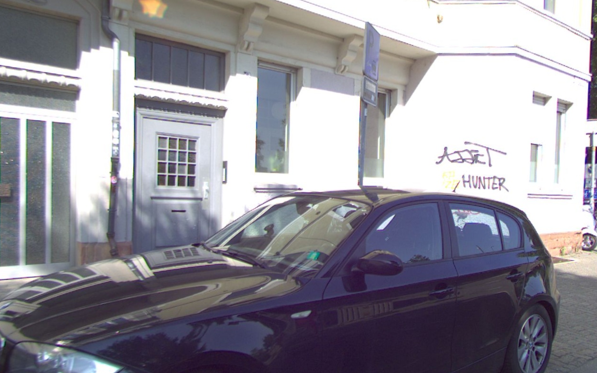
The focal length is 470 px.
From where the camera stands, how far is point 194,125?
7.54 m

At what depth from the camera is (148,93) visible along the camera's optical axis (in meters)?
6.96

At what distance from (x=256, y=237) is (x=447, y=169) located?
728 centimetres

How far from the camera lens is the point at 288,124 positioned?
8.81 m

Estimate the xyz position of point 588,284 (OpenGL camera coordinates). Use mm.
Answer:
(4739, -1541, -7492)

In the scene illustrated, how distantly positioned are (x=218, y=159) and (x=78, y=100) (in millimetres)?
2190

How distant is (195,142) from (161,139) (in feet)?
1.83

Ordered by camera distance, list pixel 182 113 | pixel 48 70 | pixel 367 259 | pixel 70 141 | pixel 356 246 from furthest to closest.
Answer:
pixel 182 113 → pixel 70 141 → pixel 48 70 → pixel 367 259 → pixel 356 246

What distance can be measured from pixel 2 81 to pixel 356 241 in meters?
4.89

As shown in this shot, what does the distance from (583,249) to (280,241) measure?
11167mm

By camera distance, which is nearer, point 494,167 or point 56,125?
point 56,125

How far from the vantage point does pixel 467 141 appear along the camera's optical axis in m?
9.45

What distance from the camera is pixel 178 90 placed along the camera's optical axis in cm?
720

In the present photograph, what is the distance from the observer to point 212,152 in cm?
776

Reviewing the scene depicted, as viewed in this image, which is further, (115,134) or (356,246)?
(115,134)

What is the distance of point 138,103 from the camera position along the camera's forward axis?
22.9ft

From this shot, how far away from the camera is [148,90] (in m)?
6.95

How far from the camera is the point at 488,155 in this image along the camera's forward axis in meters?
9.42

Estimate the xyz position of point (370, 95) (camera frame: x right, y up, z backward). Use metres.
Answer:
(0.75, 0.91, -4.92)

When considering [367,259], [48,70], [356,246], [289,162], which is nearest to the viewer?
[356,246]

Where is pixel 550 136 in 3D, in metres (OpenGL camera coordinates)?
(5.74, 1.09, -10.56)

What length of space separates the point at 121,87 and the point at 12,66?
4.15ft

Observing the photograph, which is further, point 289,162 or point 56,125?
point 289,162
